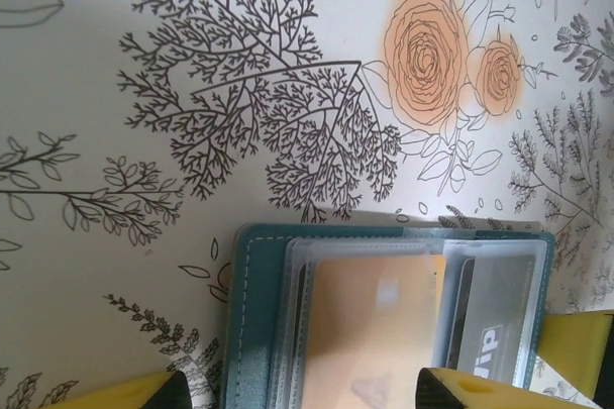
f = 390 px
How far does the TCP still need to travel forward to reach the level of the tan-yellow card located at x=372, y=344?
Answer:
1.9 cm
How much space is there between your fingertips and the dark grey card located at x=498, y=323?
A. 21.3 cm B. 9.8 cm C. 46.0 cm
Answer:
B. 9.8 cm
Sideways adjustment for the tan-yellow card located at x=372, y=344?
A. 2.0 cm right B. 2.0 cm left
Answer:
A. 2.0 cm right
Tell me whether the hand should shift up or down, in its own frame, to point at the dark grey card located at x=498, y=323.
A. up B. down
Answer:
B. down
